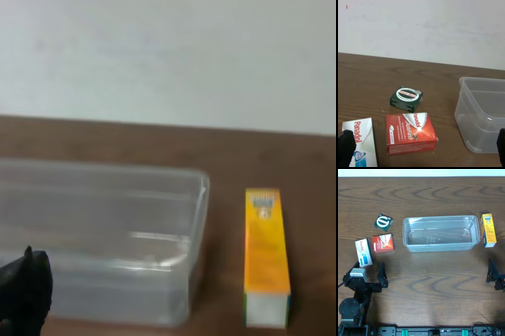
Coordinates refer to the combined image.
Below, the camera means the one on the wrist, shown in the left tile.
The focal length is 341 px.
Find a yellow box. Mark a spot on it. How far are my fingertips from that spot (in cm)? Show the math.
Where the fingertips would meet: pixel (217, 281), depth ≈ 9.5 cm
Yellow box: pixel (267, 252), depth ≈ 32.9 cm
Ahead = object depth − fingertip depth = 32.9 − 9.5 = 23.4 cm
Right of the fingertips ≈ 4.8 cm
Down from the fingertips ≈ 5.8 cm
Distance = √(ahead² + right² + down²) = √(23.4² + 4.8² + 5.8²) = 24.6 cm
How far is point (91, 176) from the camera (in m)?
0.378
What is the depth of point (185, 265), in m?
0.273
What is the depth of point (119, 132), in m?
0.631
